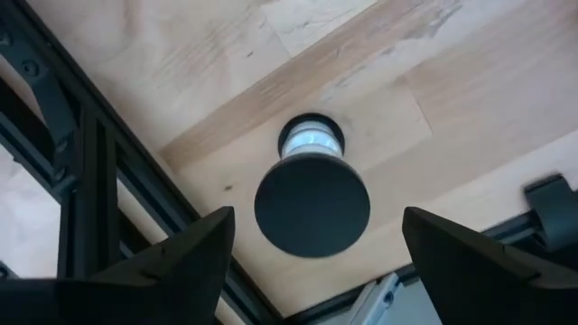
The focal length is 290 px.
how far do the fingers have to go forward to get to the small black-capped hourglass at (x=312, y=195)
Don't use digits.

One centimetre.

